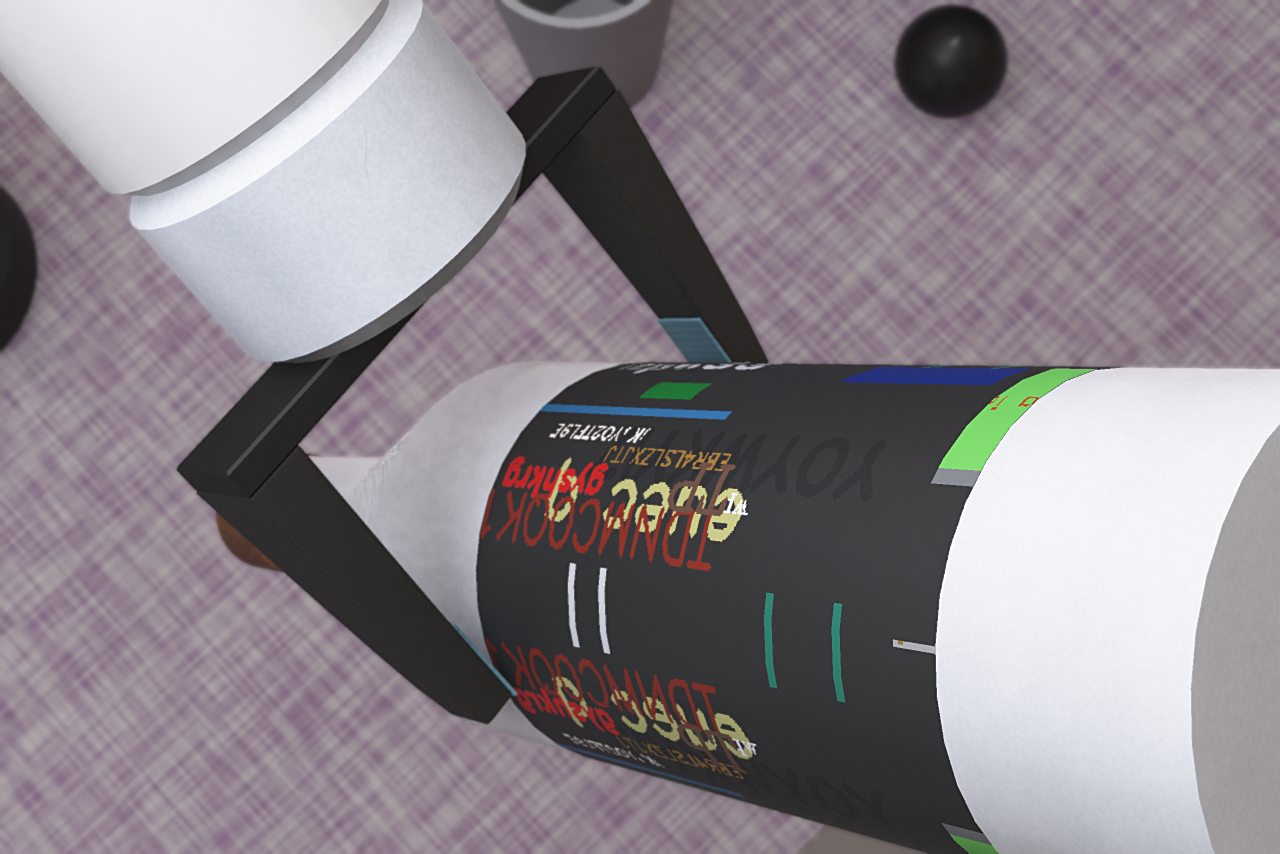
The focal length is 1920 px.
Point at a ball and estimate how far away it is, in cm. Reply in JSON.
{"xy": [950, 61], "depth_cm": 65.4}
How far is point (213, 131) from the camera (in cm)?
28.4
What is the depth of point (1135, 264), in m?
0.677
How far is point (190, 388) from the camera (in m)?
0.677
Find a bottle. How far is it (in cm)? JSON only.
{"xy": [871, 587], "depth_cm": 26.4}
